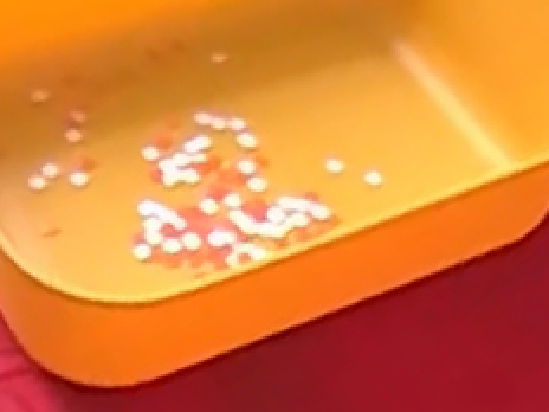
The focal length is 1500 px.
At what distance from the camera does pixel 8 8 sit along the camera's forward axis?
1.486 ft

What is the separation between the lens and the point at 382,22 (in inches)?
19.96

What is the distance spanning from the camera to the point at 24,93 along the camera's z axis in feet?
1.537

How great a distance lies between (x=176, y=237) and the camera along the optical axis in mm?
445

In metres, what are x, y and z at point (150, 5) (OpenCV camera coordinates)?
(-0.040, -0.064, 0.478)

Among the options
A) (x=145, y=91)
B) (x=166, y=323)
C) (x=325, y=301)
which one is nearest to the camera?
(x=166, y=323)

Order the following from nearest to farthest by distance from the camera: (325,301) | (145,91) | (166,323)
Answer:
1. (166,323)
2. (325,301)
3. (145,91)

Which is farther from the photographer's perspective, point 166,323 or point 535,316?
point 535,316

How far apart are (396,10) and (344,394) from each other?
146mm

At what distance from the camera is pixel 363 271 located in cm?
40.8

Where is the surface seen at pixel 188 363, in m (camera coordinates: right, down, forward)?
(-0.023, 0.042, 0.407)

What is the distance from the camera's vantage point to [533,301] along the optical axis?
0.452 meters

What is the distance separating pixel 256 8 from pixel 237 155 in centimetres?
5.5

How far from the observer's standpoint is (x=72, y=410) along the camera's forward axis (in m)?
0.405

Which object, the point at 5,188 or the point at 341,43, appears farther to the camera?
the point at 341,43

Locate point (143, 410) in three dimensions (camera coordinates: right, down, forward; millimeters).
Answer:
(-35, 55, 406)

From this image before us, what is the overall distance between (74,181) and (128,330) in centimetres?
9.5

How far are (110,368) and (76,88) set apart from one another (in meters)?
0.125

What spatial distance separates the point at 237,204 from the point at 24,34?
0.085 m

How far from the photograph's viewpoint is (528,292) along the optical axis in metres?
0.453

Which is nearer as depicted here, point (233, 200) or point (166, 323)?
point (166, 323)

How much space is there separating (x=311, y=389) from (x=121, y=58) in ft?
0.424

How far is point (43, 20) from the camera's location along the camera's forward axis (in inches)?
18.18
